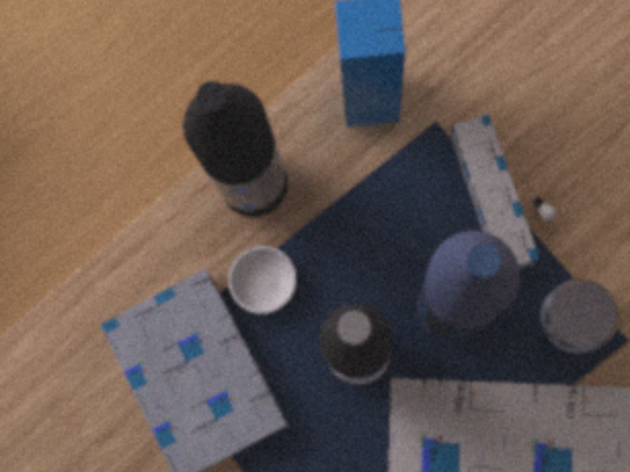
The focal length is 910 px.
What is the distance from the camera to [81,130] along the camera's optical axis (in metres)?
1.863

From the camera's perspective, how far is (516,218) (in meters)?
1.097

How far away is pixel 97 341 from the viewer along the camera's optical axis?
1.139m

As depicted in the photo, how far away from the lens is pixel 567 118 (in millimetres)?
1161

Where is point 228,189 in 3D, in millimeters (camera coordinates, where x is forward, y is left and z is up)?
(1033, 98, 52)

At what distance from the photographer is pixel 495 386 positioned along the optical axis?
109.5 cm

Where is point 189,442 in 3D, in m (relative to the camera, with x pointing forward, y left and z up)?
(1.073, 0.151, -0.249)

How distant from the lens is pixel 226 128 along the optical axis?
0.897 meters

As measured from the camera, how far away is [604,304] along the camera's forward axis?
1073 mm

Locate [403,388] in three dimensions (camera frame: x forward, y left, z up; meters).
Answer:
(1.101, -0.108, -0.187)

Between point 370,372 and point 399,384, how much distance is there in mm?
191

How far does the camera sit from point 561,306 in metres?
1.076

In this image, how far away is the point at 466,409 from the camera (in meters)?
1.091
